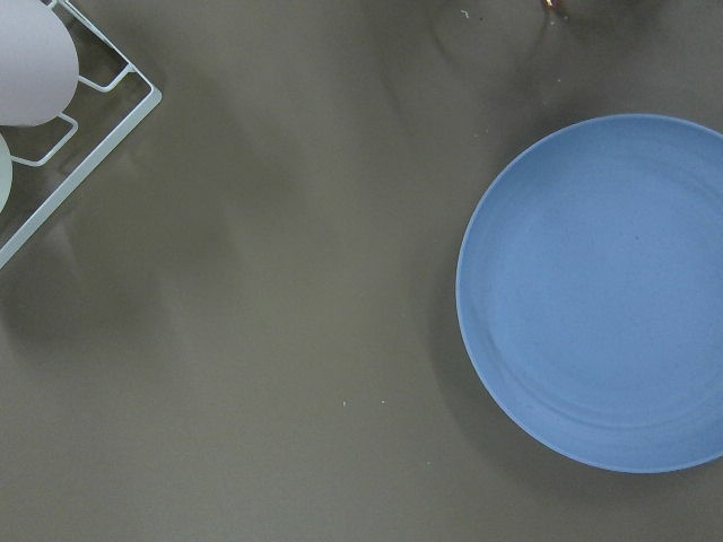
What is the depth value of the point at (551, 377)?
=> Close to 35.0 centimeters.
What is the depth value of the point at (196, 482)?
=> Close to 36.7 centimeters.
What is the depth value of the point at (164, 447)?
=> Close to 37.0 centimeters.
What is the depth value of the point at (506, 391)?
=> Close to 34.3 centimeters.
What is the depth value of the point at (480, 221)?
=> Close to 34.3 centimeters.
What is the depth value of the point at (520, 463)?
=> Close to 35.5 centimeters.
